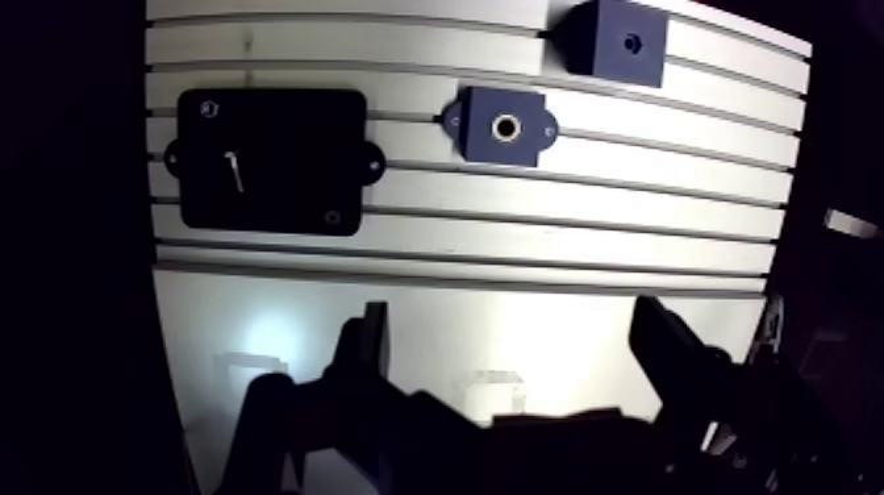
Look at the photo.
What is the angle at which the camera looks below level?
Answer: 71°
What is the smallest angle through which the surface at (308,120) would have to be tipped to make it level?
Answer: 1°
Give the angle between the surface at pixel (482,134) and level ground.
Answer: 2°
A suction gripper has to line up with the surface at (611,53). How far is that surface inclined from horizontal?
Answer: 1°
